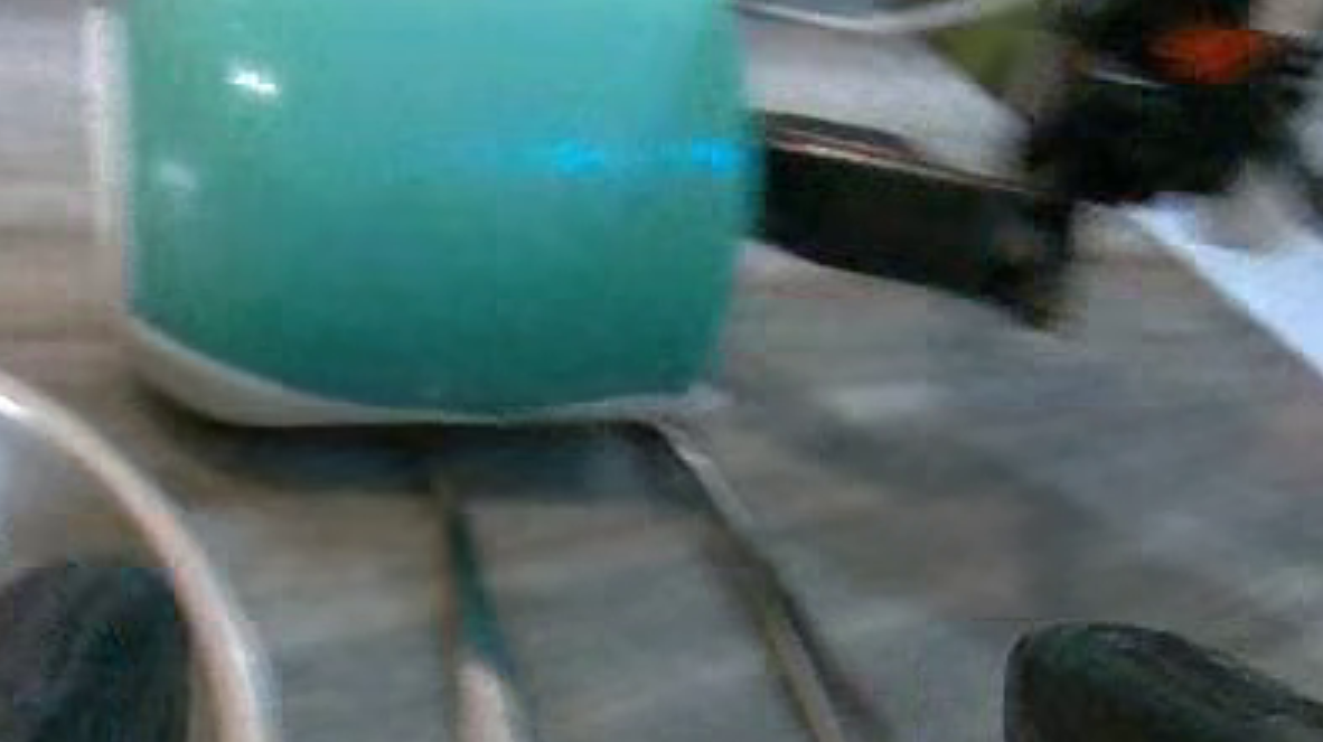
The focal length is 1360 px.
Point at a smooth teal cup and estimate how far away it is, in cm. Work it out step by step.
Location: (434, 179)
Opposite edges: (109, 177), (753, 177)
Apparent size = 753 − 109 = 644 px
Actual size ≈ 10.0 cm
Distance from the camera = focal length × actual size / apparent size = 1360 × 10.0 / 644 = 21.1 cm
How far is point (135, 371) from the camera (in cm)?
24.7
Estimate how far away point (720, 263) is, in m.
0.218
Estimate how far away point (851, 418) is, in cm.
30.8
